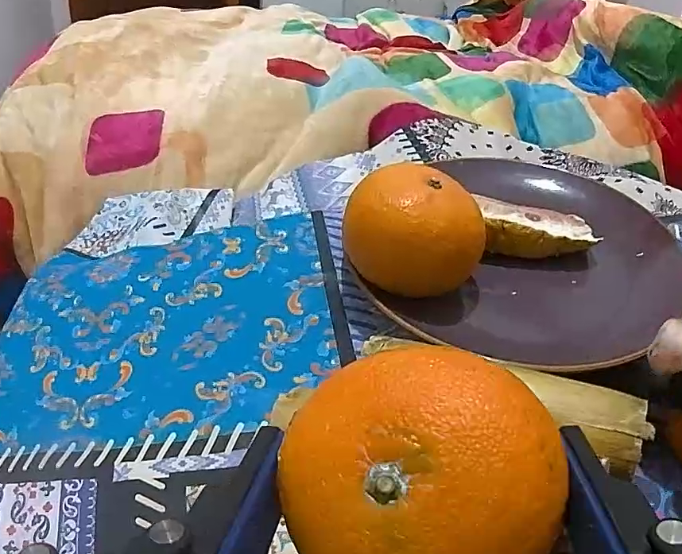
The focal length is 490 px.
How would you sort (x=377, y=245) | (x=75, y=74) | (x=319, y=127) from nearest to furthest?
(x=377, y=245) < (x=319, y=127) < (x=75, y=74)

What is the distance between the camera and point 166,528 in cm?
7.5

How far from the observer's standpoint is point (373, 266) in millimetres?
214

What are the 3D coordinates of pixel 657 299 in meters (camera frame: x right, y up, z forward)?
(0.164, -0.010, 0.217)

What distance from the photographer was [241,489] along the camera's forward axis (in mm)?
89

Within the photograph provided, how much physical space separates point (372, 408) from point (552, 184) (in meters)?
0.27

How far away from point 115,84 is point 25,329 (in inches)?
16.11

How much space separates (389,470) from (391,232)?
0.443 ft

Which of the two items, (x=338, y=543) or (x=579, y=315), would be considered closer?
(x=338, y=543)

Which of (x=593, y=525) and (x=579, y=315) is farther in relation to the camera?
(x=579, y=315)

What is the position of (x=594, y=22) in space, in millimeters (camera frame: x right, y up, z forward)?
(415, 454, 681)

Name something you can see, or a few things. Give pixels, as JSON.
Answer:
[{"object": "colourful quilt", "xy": [420, 84]}]

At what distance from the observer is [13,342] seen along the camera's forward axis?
0.24 metres

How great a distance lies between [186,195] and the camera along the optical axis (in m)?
0.42

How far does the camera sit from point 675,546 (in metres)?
0.06

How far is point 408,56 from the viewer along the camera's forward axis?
691 millimetres

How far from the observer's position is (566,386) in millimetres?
160

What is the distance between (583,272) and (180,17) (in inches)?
33.00
